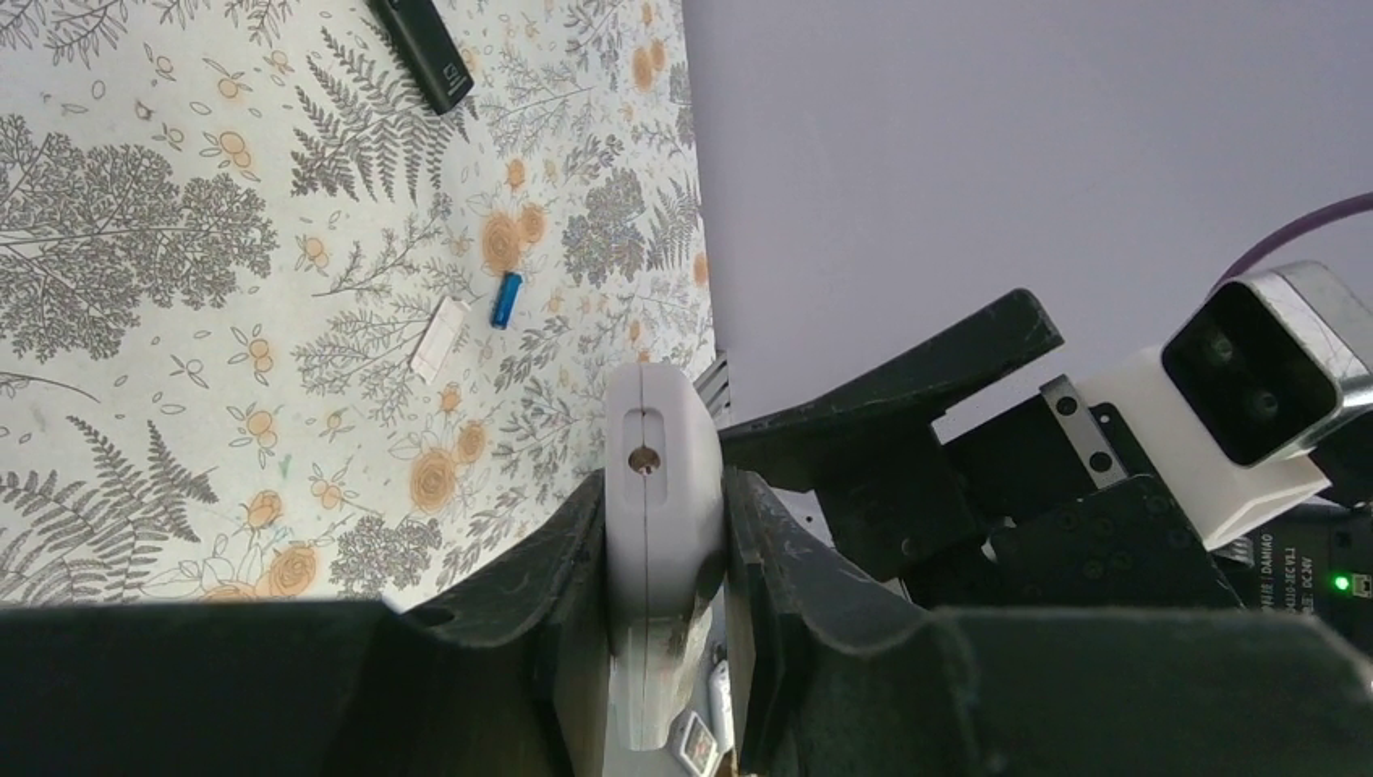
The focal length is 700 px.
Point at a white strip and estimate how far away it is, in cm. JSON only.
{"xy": [437, 339], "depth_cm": 44.9}
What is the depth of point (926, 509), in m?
0.229
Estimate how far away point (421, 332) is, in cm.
43.5
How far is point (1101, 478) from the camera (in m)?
0.211
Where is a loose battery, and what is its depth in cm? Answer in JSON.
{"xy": [505, 298], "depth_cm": 50.0}
